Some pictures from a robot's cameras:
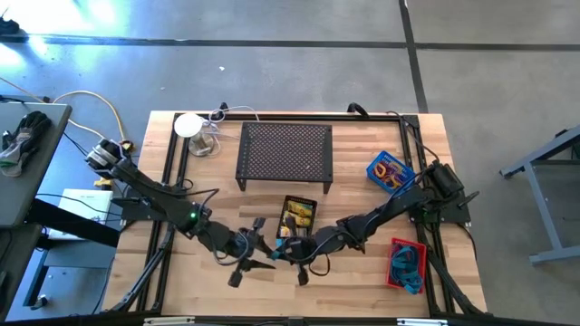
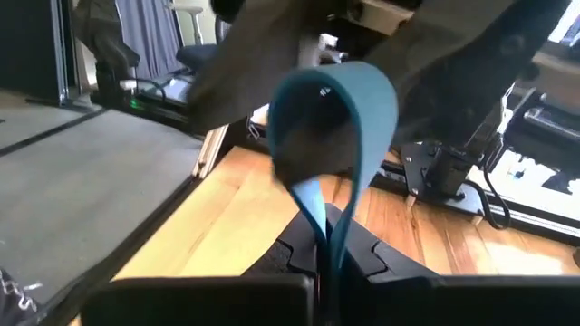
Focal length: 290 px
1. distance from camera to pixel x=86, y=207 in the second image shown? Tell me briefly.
Maybe 1350 mm.
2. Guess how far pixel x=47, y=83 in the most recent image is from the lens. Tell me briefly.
It's about 2038 mm away.
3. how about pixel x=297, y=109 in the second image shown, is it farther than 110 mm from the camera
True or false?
false
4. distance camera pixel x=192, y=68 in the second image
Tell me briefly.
About 2024 mm.
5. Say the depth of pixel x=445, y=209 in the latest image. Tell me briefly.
482 mm from the camera.
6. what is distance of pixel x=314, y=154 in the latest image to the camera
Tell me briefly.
Maybe 67 mm.
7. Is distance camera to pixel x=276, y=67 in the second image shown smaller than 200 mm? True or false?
true
